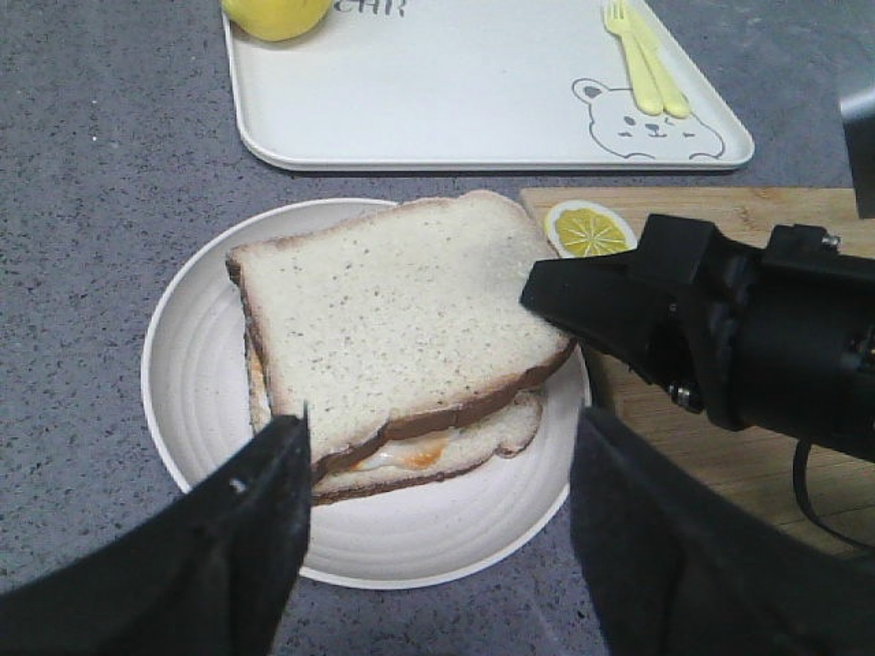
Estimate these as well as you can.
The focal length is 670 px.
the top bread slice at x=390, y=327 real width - 11 cm.
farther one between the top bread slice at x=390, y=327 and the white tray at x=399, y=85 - The white tray.
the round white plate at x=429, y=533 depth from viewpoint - 28 cm.
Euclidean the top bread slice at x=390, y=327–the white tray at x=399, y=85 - 25 cm.
